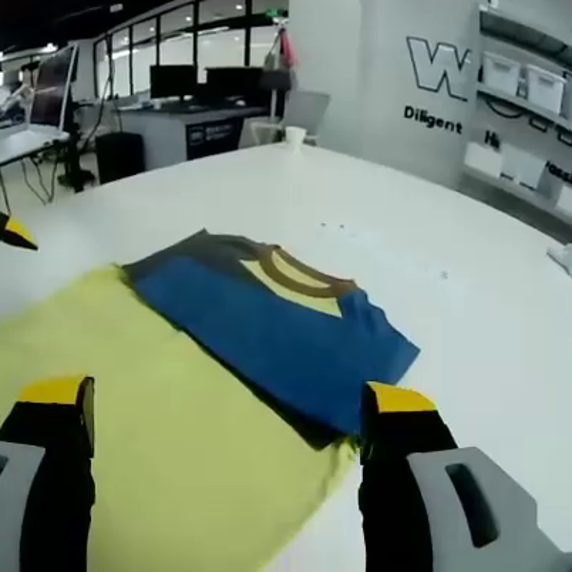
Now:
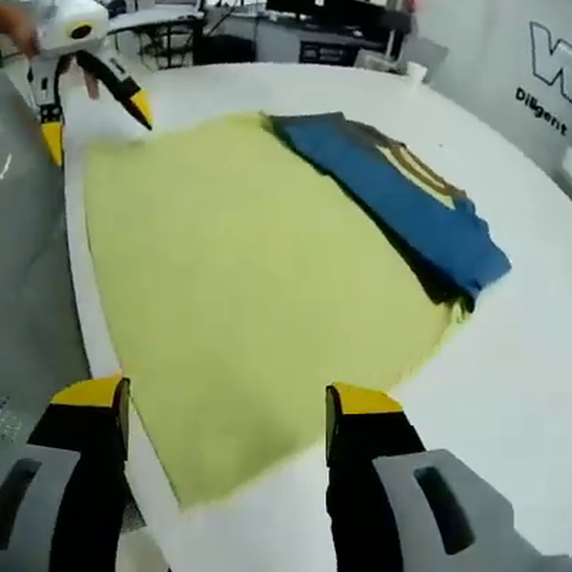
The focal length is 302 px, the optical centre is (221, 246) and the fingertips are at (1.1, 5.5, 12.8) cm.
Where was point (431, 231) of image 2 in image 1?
[307, 365]
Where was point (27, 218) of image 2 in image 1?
out of view
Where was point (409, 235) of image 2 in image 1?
[275, 388]
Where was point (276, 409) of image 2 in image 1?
out of view
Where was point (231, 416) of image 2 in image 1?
out of view
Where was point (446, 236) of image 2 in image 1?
[326, 364]
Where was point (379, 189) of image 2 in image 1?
[239, 333]
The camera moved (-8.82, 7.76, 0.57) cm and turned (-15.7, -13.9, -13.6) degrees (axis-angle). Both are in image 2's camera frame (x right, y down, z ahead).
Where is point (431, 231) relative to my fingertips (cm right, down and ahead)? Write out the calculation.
Match in image 1: (307, 365)
Lens distortion: too large to triangulate
Depth by eye ≈ 24.7 cm
Right of the camera ≈ 20.9 cm
Down from the camera ≈ -1.6 cm
Offset = (right, down, depth) - fingertips = (20.9, -1.6, 24.7) - (1.1, 5.5, 12.8) = (19.8, -7.1, 11.9) cm
Between the fingers? no
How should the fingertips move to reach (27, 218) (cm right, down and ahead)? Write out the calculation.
Match in image 1: out of view, so can't triangulate
Depth by eye ≈ 22.7 cm
Right of the camera ≈ -17.2 cm
Down from the camera ≈ -2.5 cm
Offset = (right, down, depth) - fingertips = (-17.2, -2.5, 22.7) - (1.1, 5.5, 12.8) = (-18.3, -8.0, 9.9) cm
Between the fingers? no
